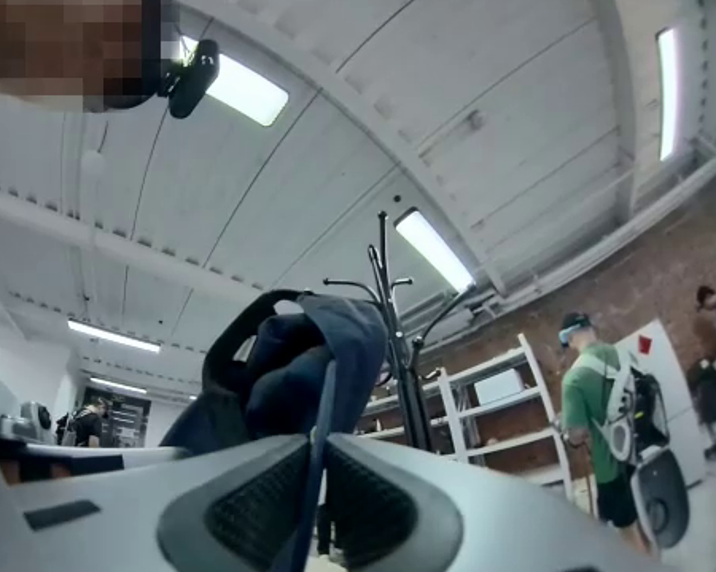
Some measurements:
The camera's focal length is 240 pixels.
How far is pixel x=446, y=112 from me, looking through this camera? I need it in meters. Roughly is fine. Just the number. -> 1.4
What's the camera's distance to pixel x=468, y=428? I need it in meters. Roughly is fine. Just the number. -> 2.5
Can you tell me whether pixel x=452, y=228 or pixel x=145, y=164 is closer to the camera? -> pixel x=145, y=164
